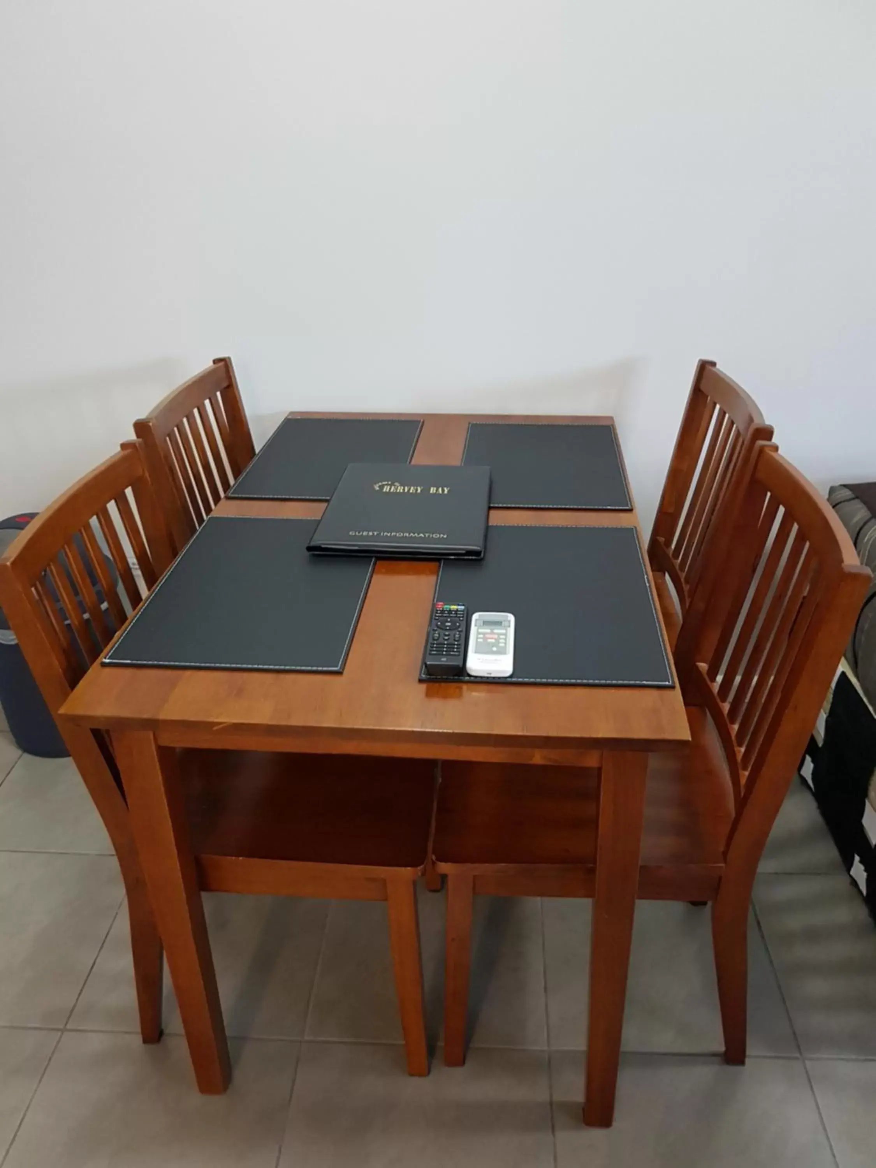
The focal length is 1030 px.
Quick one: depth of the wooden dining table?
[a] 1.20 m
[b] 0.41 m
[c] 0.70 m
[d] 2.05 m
[a]
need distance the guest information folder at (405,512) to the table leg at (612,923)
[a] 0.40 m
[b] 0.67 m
[b]
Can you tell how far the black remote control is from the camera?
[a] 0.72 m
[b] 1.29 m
[b]
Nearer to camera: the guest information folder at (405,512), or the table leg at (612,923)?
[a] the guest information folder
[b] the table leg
[b]
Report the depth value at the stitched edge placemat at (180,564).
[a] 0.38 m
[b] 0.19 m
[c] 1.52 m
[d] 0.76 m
[c]
